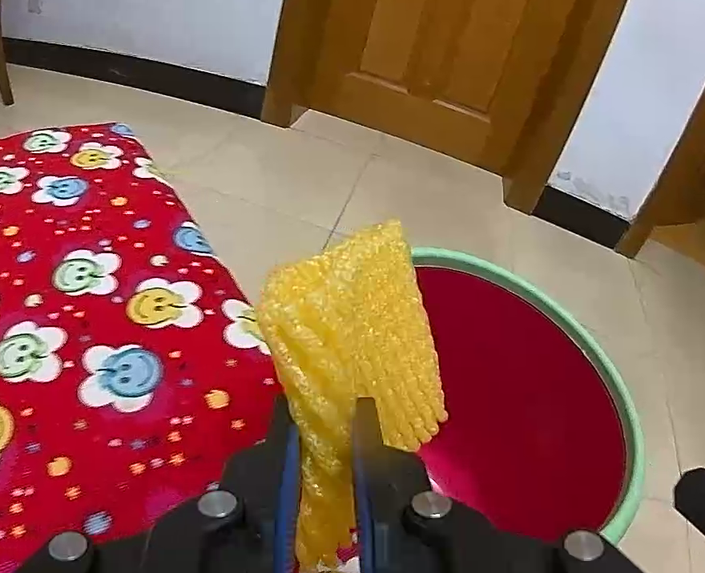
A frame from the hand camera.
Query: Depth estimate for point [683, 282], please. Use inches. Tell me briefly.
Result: In camera coordinates, point [683, 282] has a depth of 62.3 inches.
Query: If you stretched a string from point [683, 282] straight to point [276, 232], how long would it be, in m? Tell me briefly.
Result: Taking depth into account, point [683, 282] and point [276, 232] are 1.511 metres apart.
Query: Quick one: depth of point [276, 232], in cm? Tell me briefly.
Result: The depth of point [276, 232] is 121.7 centimetres.
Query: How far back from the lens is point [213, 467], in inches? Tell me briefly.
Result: The z-distance from the camera to point [213, 467] is 7.1 inches.
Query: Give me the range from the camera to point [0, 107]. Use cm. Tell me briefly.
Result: Measured from the camera, point [0, 107] is 137.7 centimetres away.
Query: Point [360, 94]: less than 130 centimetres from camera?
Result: no
